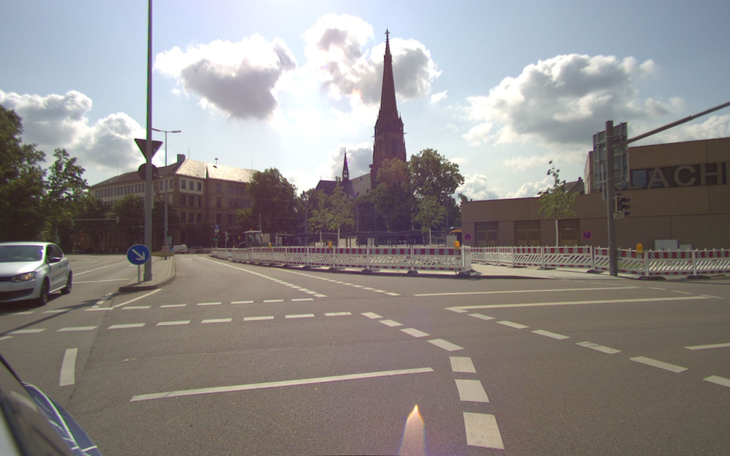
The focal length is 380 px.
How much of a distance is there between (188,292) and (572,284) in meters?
11.4

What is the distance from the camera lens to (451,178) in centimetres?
7534

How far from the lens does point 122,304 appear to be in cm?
833

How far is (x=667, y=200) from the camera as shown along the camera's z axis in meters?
24.7

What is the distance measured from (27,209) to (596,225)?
6168 centimetres

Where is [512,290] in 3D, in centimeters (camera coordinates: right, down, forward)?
(420, 169, 1043)

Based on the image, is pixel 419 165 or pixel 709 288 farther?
pixel 419 165

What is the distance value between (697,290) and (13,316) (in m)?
15.7

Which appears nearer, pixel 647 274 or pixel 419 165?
pixel 647 274

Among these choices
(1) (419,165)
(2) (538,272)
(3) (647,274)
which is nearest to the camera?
(3) (647,274)

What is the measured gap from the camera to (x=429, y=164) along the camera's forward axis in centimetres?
7629

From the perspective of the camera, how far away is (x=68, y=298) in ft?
31.0

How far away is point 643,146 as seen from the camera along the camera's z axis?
83.4ft

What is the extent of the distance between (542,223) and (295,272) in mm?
19494

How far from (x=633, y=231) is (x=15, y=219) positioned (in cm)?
6573

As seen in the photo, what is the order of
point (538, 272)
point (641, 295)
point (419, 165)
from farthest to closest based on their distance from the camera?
point (419, 165), point (538, 272), point (641, 295)

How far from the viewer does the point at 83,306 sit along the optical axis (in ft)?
26.6

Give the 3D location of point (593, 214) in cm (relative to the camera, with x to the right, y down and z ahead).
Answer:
(1646, -84, 2670)

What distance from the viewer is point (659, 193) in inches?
983

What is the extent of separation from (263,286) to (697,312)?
1037 centimetres

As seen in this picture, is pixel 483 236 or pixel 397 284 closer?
pixel 397 284

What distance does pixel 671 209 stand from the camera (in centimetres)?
2466

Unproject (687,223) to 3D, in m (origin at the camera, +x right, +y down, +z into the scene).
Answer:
(20.94, -0.18, 24.24)
